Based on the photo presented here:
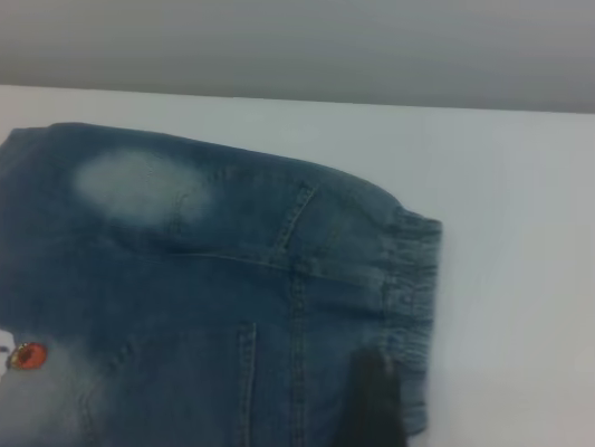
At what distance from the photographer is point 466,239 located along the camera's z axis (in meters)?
0.64

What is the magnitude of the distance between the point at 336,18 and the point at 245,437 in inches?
20.11

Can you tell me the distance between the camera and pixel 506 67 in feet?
2.68

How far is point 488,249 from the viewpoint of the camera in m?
0.63

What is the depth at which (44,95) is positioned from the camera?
85.3 cm

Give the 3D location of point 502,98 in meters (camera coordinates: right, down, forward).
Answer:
(0.256, -0.156, 0.849)

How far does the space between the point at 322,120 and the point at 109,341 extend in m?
0.35

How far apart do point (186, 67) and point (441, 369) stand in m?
0.54

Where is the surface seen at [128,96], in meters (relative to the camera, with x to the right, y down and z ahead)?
(-0.208, -0.157, 0.842)

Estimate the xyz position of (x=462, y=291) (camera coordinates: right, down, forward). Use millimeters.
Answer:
(145, 59, 600)

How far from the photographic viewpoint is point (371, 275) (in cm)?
61.1

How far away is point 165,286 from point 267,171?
17.0 centimetres

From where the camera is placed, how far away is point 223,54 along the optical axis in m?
0.87

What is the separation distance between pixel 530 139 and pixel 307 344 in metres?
0.35

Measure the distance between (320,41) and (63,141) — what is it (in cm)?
32.8

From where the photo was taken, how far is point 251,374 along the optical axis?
0.55 metres

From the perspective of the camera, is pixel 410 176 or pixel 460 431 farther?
pixel 410 176

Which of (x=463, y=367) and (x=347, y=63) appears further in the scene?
(x=347, y=63)

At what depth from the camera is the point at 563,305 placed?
1.919 feet

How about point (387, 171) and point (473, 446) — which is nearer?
point (473, 446)

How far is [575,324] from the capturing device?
1.875 feet
